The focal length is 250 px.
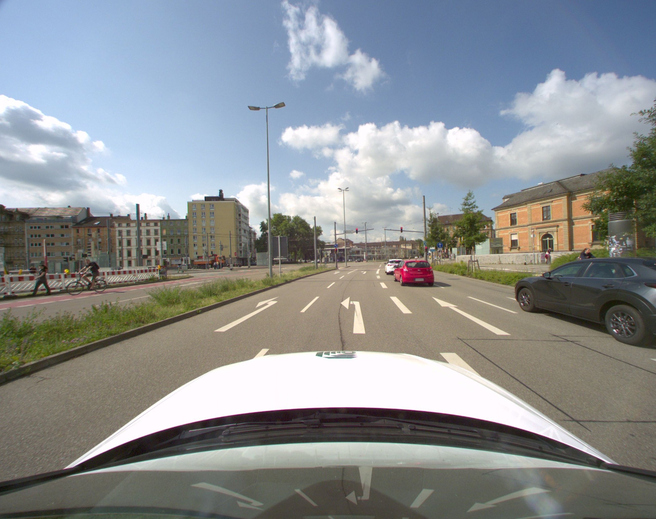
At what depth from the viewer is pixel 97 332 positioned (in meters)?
4.70

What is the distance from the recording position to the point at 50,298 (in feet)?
38.8

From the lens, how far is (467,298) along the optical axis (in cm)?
905

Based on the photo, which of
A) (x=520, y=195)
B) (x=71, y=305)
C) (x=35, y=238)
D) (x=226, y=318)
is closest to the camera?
(x=226, y=318)

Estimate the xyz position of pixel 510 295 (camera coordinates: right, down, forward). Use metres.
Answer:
(7.07, 1.47, 9.75)

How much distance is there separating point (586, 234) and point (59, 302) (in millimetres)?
58783

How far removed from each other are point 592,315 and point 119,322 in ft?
32.8

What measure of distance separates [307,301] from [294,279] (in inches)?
350

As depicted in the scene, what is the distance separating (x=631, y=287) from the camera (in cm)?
412

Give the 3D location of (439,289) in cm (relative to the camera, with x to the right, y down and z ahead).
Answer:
(510, 148, 1170)

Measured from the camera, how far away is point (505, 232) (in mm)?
50678

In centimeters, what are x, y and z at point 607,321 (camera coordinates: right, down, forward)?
(515, 117, 459)

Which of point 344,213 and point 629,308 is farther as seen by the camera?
point 344,213

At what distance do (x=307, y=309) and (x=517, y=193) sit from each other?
59.9 m

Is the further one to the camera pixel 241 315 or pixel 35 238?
pixel 35 238

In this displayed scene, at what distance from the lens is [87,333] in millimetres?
4856

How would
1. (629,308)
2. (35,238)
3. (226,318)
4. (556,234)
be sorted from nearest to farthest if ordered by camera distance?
(629,308) → (226,318) → (556,234) → (35,238)

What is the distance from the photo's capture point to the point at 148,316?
20.9 ft

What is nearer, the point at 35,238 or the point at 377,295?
the point at 377,295

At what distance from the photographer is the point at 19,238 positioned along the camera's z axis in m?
79.6

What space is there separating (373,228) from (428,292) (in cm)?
2842

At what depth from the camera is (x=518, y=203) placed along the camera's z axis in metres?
47.5

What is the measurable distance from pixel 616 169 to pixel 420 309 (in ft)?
22.7
